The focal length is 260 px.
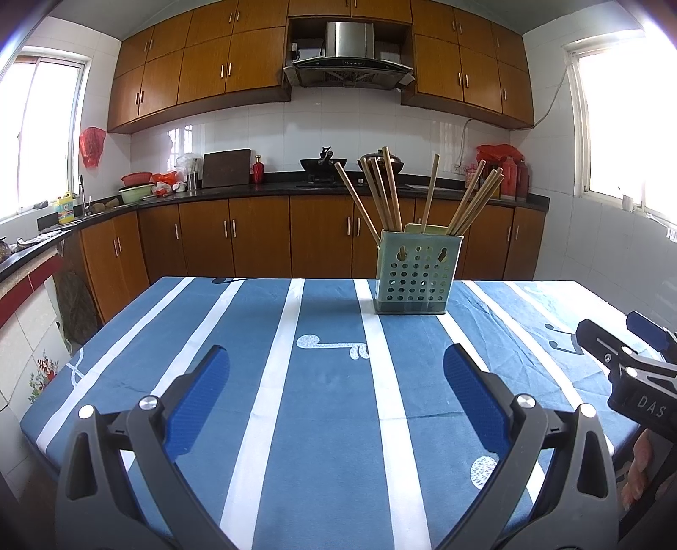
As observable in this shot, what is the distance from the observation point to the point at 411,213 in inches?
60.54

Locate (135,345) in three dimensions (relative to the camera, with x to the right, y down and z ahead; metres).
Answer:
(-0.314, 0.108, 0.301)

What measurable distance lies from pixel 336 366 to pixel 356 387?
4.4 centimetres

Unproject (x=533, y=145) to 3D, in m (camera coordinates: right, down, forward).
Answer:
(1.675, -1.120, 1.540)

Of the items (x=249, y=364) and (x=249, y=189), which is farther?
(x=249, y=189)

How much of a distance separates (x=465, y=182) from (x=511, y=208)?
59.5 centimetres

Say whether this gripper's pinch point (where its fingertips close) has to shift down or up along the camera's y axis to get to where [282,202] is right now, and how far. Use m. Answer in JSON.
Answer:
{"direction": "up", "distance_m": 0.471}

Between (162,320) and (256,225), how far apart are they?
1225 mm

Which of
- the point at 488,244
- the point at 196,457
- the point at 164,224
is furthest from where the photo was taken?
the point at 488,244

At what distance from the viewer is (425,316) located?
430 mm

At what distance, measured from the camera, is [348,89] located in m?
1.705

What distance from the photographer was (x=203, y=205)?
4.747ft

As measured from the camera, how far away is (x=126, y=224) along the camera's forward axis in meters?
1.319

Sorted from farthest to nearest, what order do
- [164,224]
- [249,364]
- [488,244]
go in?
1. [488,244]
2. [164,224]
3. [249,364]

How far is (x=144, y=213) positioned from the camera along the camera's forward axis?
1.433 m

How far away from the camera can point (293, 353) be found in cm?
33.5

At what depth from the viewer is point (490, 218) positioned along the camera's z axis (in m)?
1.553

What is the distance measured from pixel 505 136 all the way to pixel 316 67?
5.983 feet

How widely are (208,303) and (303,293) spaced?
0.187 meters

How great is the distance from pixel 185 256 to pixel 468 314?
1733mm

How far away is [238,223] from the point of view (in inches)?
59.36

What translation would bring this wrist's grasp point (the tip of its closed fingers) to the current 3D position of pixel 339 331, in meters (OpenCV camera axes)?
(0.003, 0.048, 0.258)

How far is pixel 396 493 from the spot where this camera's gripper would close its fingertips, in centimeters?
15.6

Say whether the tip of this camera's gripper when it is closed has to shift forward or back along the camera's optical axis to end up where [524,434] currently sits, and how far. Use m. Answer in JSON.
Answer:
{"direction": "back", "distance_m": 0.082}

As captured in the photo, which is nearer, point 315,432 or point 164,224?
point 315,432

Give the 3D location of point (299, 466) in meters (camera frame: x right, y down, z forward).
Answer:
(-0.034, 0.167, 0.182)

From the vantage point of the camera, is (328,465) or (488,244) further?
(488,244)
